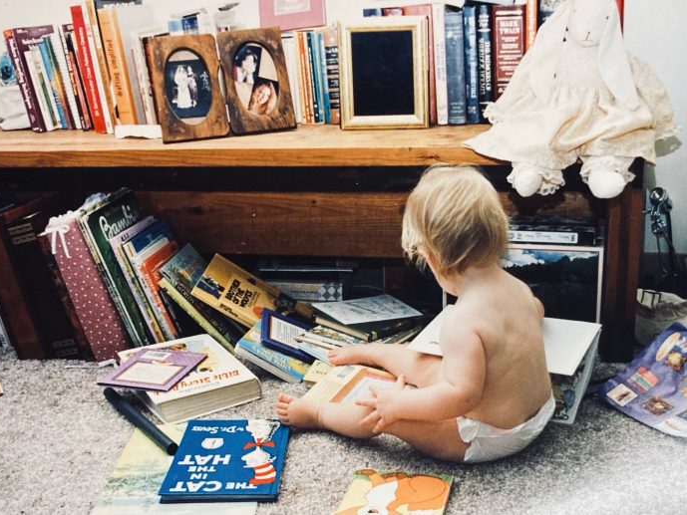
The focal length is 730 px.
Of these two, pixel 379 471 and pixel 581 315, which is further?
pixel 581 315

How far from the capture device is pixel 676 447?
3.94 feet

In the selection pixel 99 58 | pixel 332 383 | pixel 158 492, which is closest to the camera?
pixel 158 492

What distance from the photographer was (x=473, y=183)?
1.12 m

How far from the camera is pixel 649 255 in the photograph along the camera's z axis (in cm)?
177

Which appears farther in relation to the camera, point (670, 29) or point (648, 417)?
point (670, 29)

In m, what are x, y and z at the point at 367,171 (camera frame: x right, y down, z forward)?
(0.06, -0.21, 1.76)

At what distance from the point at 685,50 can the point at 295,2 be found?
898 mm

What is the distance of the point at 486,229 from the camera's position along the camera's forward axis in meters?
1.12

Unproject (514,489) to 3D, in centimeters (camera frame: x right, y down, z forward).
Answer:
(27, 36, 114)

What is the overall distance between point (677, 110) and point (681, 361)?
0.64m

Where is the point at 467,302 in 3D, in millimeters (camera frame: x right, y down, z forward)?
(191, 69, 1129)

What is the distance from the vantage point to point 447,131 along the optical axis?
156 centimetres

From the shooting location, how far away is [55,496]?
1219mm

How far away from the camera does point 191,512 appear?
3.73 feet

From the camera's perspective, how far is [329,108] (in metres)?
1.72

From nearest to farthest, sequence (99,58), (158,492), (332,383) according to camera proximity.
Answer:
(158,492) → (332,383) → (99,58)

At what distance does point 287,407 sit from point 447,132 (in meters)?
0.66

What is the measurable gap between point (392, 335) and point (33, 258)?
0.82 meters

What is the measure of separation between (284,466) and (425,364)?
33 centimetres

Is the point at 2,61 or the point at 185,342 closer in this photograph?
the point at 185,342

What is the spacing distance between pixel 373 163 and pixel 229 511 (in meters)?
0.71

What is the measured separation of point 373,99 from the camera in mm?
1615
